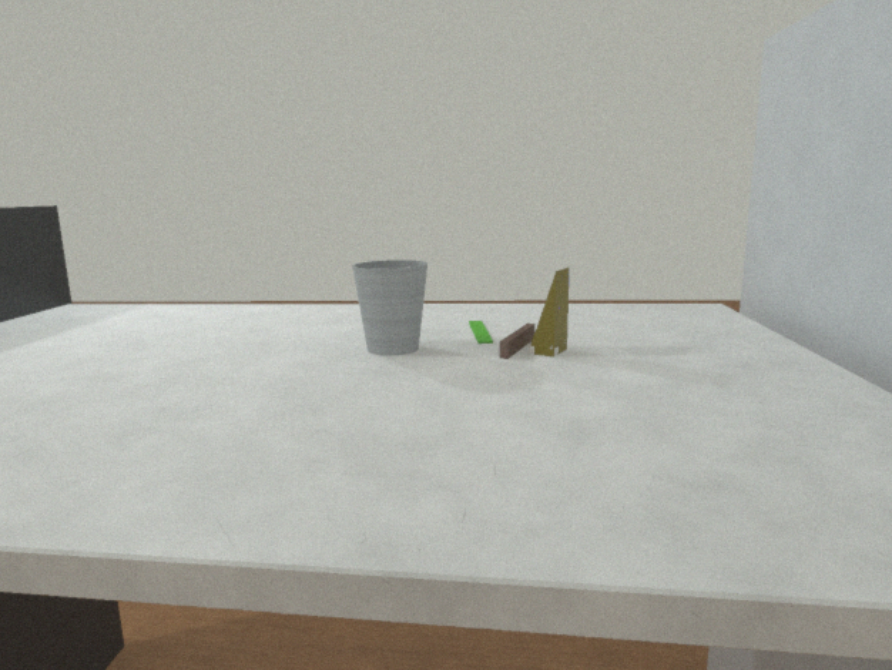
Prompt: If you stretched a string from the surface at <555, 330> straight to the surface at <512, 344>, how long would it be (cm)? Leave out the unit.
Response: 5.0

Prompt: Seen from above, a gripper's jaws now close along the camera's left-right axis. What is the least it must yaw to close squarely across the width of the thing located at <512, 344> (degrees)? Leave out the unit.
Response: 25

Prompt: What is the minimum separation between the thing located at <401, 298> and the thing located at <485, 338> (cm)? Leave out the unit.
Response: 7.4

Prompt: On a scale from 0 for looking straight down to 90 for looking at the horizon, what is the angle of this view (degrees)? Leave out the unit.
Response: 77

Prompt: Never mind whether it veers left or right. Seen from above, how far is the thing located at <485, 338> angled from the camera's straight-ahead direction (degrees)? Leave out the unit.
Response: 3

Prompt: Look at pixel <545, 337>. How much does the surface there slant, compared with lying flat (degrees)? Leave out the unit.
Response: 90

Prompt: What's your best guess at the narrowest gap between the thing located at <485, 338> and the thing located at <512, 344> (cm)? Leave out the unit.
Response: 3.0

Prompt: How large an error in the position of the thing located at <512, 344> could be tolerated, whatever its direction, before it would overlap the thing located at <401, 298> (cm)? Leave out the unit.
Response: 10.0

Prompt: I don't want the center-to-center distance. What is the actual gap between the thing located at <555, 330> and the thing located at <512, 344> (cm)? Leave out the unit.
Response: 1.3

